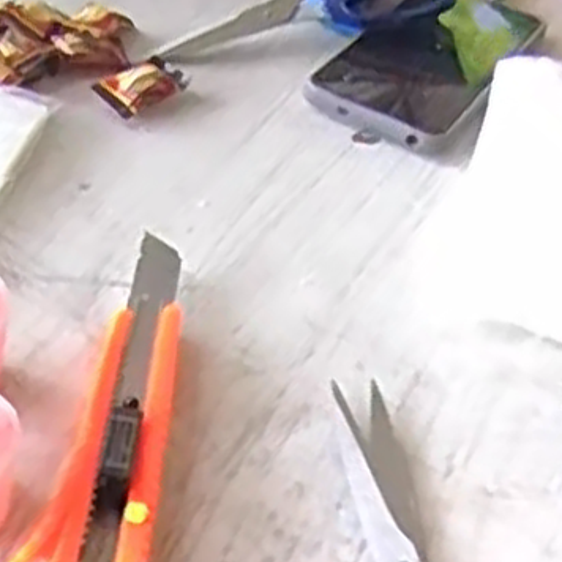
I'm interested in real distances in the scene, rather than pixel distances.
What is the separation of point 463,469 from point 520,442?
0.028m

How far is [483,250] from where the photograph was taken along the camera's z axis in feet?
1.628

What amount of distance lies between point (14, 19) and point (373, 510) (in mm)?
319

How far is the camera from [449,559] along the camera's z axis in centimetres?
37.6

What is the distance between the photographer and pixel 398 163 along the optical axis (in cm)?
53.8

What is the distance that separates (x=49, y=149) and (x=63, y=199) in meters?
0.034

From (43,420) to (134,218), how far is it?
0.118 metres

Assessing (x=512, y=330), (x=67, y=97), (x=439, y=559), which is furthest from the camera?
(x=67, y=97)

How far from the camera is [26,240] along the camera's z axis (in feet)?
1.488

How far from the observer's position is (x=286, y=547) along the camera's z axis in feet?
1.222

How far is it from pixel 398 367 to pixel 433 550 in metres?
0.081

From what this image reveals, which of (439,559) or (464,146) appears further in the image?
(464,146)

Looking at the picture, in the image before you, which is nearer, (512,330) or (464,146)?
(512,330)

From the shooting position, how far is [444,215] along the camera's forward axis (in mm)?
510

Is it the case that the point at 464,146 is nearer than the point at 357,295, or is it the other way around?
the point at 357,295

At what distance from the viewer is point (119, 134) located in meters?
0.521

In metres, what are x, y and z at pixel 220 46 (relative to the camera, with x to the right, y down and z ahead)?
(-0.032, -0.123, 0.580)

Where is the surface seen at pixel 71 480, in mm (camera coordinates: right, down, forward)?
(-66, 63, 353)

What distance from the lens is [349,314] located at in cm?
45.8

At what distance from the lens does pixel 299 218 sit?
0.499 meters

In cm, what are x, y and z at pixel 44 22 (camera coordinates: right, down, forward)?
(-12.3, -13.5, 56.8)

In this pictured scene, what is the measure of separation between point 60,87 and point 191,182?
0.091 meters

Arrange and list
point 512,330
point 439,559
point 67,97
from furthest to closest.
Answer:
1. point 67,97
2. point 512,330
3. point 439,559
